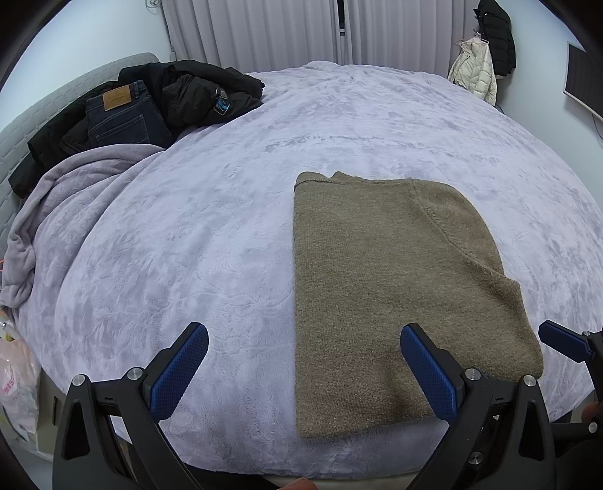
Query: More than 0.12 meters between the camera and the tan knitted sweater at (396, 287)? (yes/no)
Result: yes
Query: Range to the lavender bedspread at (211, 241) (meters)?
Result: 0.273 meters
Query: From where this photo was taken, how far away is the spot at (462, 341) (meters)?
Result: 0.127 meters
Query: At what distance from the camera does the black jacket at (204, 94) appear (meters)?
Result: 0.482 meters
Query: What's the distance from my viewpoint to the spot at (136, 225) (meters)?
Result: 0.316 meters
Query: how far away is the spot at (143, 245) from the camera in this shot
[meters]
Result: 0.282 meters
